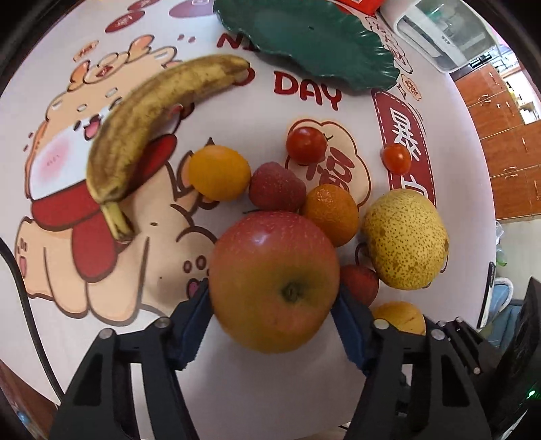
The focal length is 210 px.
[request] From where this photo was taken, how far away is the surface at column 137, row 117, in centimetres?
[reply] 8.8 cm
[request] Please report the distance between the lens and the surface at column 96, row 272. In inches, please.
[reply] 4.0 in
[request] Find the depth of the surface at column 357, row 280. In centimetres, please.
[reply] 11.9 cm
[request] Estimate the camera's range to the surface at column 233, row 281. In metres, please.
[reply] 0.080 m
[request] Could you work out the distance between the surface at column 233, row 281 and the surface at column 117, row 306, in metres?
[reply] 0.095 m
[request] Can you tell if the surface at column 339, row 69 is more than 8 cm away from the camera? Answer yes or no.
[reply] yes
